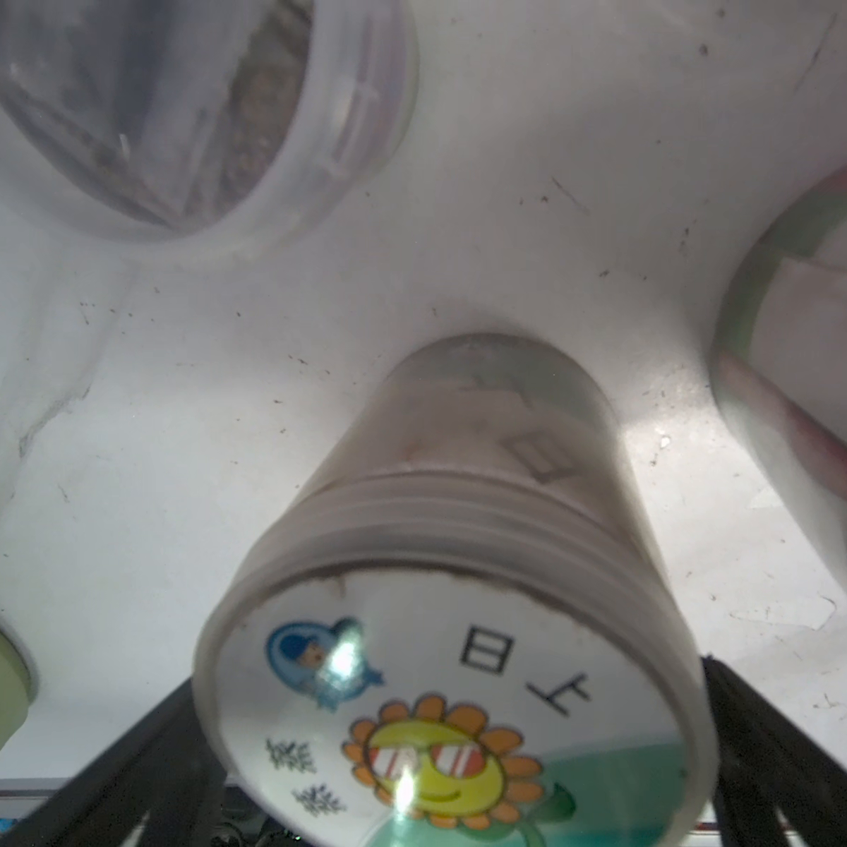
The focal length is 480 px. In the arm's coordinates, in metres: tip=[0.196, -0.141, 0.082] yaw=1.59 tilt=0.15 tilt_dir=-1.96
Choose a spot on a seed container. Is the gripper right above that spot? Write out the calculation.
Seed container: at (447, 695)
Spot straight below the gripper: (498, 495)
Gap right in the image ≈ -0.001 m
Gap up in the image ≈ 0.023 m (measured parallel to the ground, though from here the point appears below the landing spot)
Image right, in the arm's axes = (cos(yaw), sin(yaw)) = (cos(1.59), sin(1.59)) = (-0.019, 1.000)
Image up, in the arm's axes = (-sin(yaw), cos(yaw)) = (-1.000, -0.019)
Move = gap right * image right + gap up * image up = -0.001 * (-0.019, 1.000) + 0.023 * (-1.000, -0.019) = (-0.023, -0.001) m
New position = tip + move = (0.196, -0.141) + (-0.023, -0.001) = (0.173, -0.142) m
Distance to move = sqrt((-0.023)^2 + (-0.001)^2) = 0.023 m
Lined up (within 0.02 m)? 0.023 >= 0.02, so no
